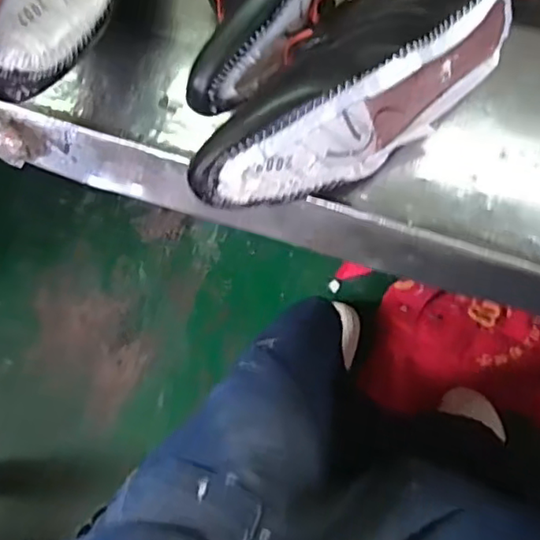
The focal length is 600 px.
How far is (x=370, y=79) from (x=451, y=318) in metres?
0.758

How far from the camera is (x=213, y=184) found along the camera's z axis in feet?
1.276

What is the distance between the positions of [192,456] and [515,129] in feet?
1.255

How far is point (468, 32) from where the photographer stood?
1.349 ft

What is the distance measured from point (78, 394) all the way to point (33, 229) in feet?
1.073

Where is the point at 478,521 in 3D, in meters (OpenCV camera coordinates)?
(0.166, 0.194, 0.534)

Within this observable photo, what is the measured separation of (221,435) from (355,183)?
26.0 centimetres

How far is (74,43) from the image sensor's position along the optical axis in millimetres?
401

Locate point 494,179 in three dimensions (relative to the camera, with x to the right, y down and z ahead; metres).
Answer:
(0.170, -0.072, 0.454)

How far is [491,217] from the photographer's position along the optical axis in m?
0.442

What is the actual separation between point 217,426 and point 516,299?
281 mm

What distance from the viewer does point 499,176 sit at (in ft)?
1.490

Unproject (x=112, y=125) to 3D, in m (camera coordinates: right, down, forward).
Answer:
(-0.132, -0.122, 0.481)

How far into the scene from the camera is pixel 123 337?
1.090m

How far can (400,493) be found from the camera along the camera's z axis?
0.564 meters

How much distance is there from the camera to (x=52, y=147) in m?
0.491

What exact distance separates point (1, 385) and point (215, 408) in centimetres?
65.8

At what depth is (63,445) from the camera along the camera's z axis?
3.373 feet
